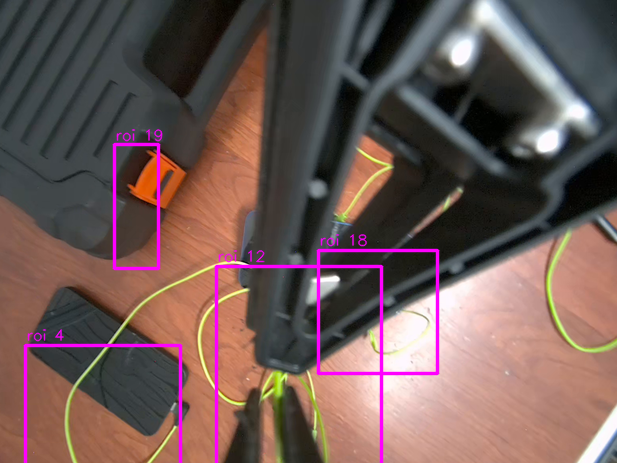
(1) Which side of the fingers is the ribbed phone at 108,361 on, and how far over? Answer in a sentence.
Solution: The lateral shift required before the jaws line up with the ribbed phone at 108,361 is 0.160m to the left.
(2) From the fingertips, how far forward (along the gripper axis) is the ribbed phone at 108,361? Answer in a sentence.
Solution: The ribbed phone at 108,361 lies ahead of the gripper tips, along the gripper axis, by 0.121m.
